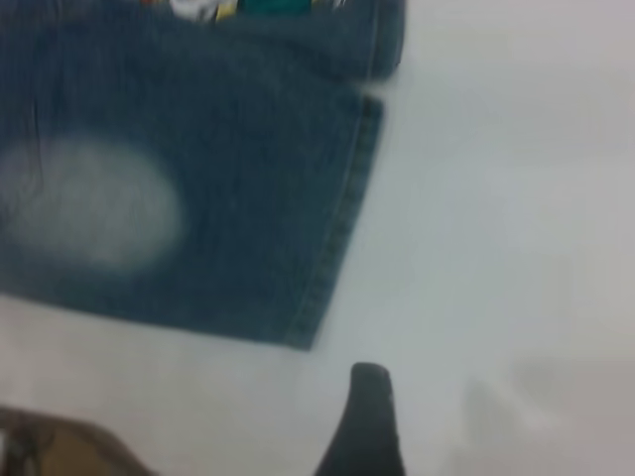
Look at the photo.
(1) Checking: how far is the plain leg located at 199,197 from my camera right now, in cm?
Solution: 45.2 centimetres.
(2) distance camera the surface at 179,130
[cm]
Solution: 46.6 centimetres.
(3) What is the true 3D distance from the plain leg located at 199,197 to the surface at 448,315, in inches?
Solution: 7.9 inches.
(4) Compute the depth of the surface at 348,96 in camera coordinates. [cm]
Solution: 44.3 centimetres.
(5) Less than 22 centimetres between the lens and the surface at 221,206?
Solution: No.
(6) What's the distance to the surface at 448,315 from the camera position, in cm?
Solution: 39.6 centimetres.
